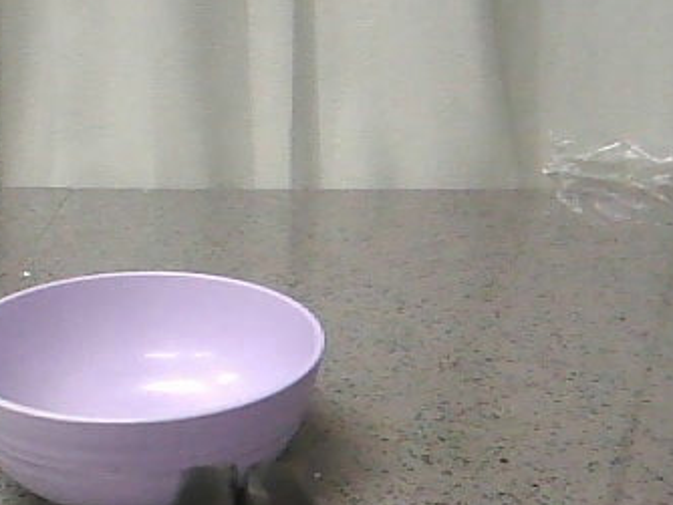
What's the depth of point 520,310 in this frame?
That's 22 inches.

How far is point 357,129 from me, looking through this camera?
It's 31 inches away.

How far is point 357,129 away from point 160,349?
I get 17 inches.

